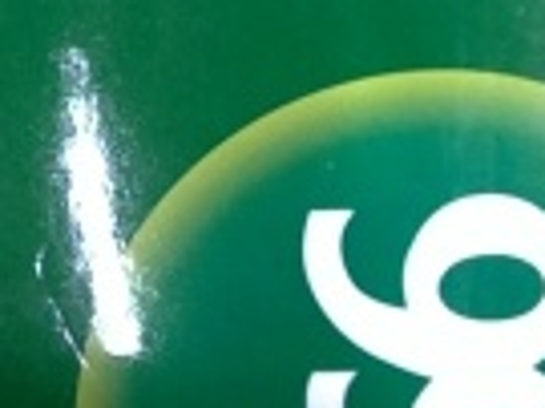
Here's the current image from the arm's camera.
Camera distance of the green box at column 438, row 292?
0.067 m.
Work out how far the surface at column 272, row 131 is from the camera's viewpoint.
0.067 m.
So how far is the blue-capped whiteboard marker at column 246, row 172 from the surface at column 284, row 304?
No blue-capped whiteboard marker visible.
